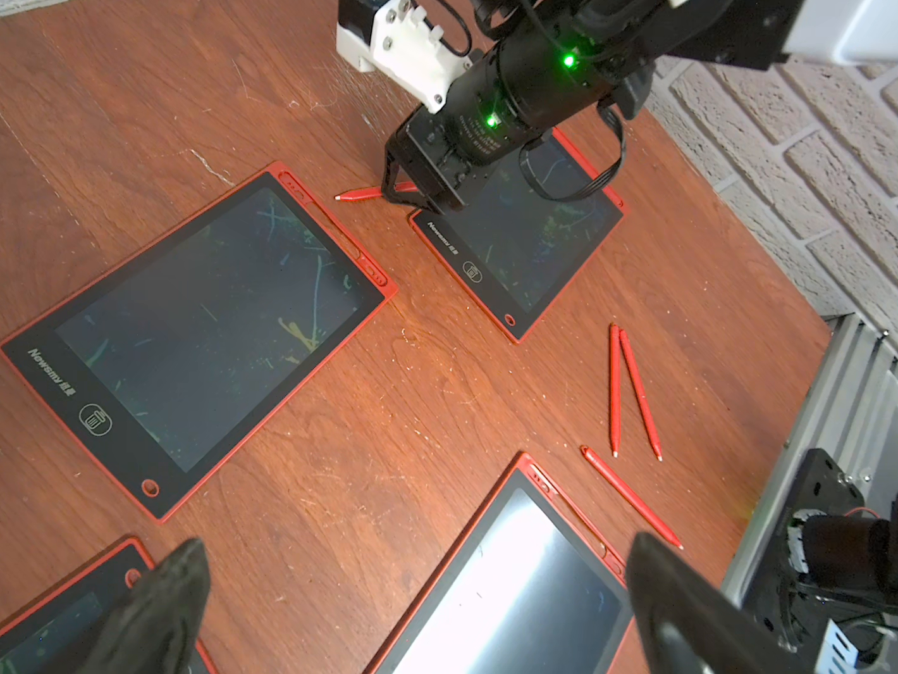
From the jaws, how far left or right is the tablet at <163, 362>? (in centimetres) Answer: left by 17.3 centimetres
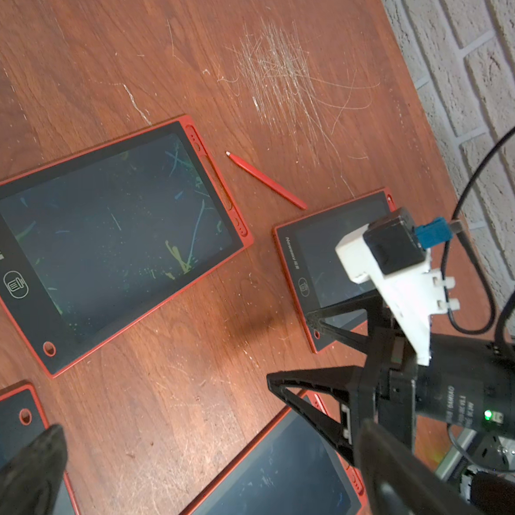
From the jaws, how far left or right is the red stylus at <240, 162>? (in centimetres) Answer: right by 2.7 centimetres
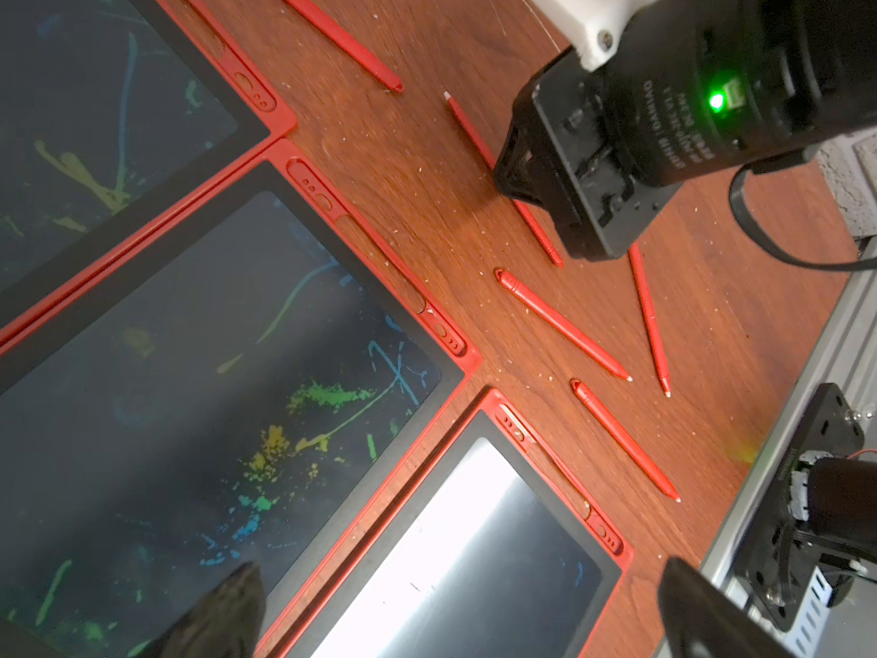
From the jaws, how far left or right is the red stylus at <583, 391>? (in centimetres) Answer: right by 7.3 centimetres
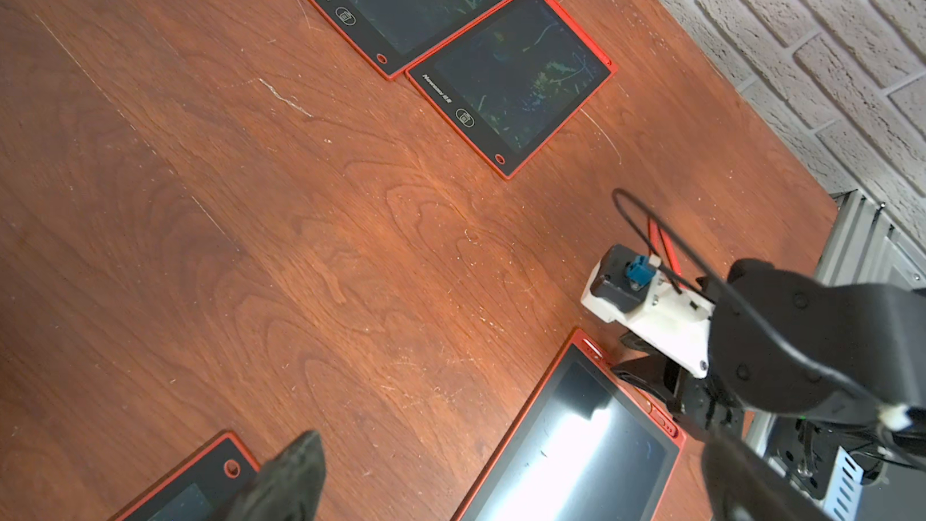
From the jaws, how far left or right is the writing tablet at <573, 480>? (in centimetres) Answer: right by 4.5 centimetres
